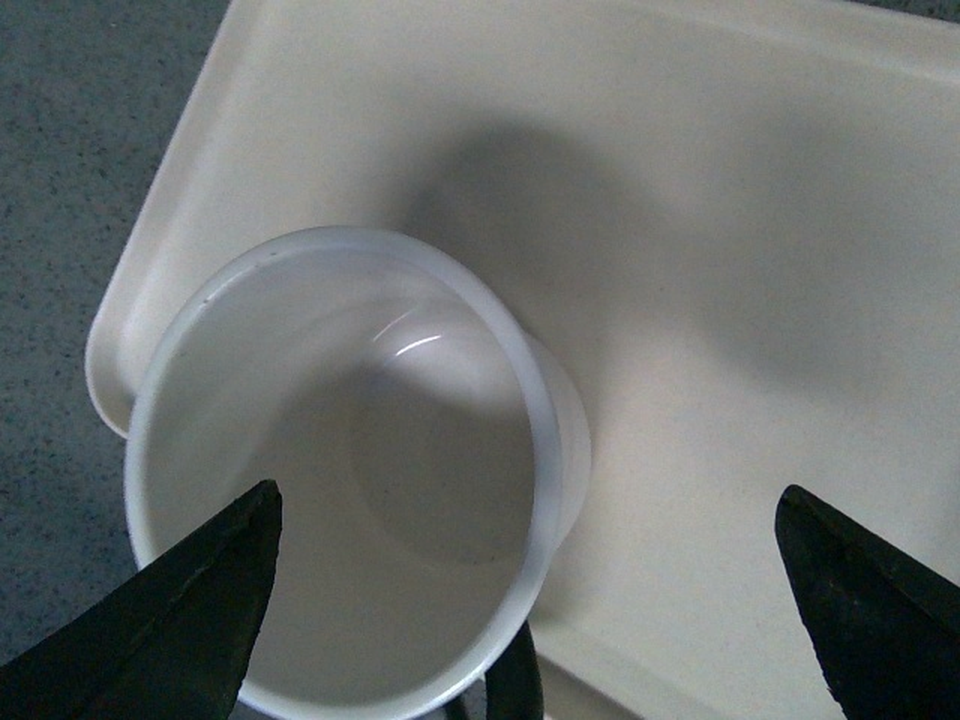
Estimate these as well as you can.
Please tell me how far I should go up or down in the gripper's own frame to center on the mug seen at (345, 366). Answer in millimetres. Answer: 25mm down
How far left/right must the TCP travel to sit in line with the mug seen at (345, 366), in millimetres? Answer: 51mm left
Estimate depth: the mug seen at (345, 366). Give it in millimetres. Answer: 190mm
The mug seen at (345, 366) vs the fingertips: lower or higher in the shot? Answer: higher
